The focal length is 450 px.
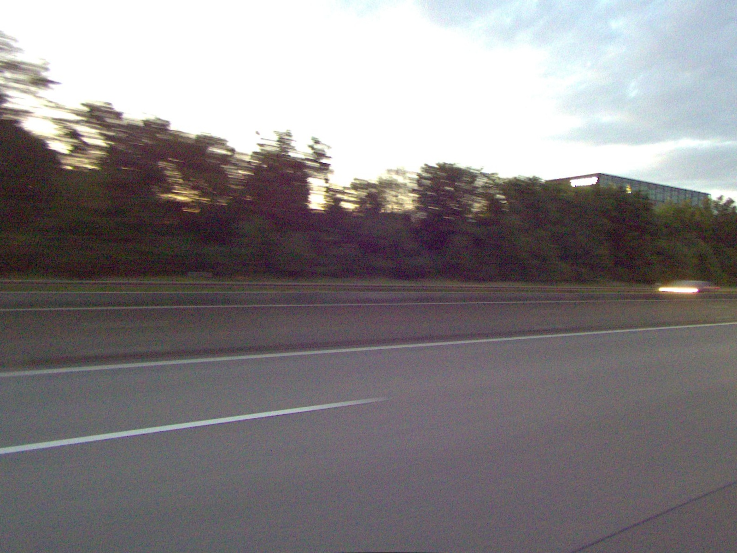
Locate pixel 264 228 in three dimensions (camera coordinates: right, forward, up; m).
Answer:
(-7.91, 35.26, 3.52)

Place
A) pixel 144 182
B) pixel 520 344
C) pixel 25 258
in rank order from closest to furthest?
pixel 520 344
pixel 25 258
pixel 144 182

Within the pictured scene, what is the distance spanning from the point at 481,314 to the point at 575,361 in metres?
3.66

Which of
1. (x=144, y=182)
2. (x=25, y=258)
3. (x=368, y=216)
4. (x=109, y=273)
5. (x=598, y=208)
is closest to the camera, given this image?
(x=25, y=258)

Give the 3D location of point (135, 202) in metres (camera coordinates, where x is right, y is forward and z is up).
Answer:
(-15.50, 31.13, 4.73)

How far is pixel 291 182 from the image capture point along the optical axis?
38291 millimetres

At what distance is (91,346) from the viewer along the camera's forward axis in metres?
7.78

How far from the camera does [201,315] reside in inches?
341

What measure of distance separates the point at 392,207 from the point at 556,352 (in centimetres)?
4049

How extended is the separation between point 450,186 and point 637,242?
29158mm

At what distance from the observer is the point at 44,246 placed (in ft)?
94.5

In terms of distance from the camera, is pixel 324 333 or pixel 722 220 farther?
pixel 722 220

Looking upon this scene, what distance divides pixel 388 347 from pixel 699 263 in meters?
76.9

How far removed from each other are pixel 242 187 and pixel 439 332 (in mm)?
30080

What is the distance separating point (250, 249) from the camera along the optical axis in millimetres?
33607

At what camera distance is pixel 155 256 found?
30978 mm

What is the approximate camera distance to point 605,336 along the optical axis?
39.6ft

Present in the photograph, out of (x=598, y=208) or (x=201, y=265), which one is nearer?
(x=201, y=265)

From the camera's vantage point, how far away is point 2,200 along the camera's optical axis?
30092mm

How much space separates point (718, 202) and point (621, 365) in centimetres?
8704

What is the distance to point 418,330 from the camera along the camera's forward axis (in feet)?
35.5

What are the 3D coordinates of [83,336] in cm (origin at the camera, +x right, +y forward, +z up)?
(-471, 775, -95)
